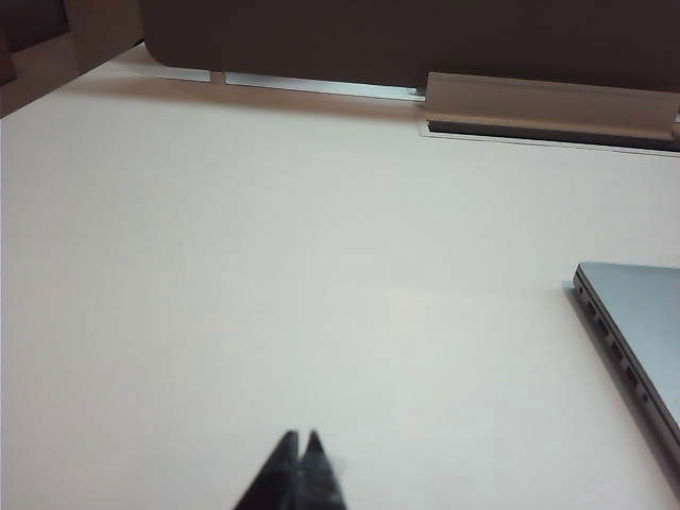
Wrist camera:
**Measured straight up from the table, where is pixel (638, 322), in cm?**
2.2cm.

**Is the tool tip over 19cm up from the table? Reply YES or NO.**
NO.

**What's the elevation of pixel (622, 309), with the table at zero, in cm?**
2.2cm.

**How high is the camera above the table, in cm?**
22.3cm.

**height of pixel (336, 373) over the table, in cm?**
0.0cm.

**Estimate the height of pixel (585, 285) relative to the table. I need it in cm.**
1.7cm.

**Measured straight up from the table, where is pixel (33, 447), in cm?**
0.0cm.

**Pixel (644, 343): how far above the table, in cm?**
2.2cm.

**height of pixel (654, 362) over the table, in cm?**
2.2cm.

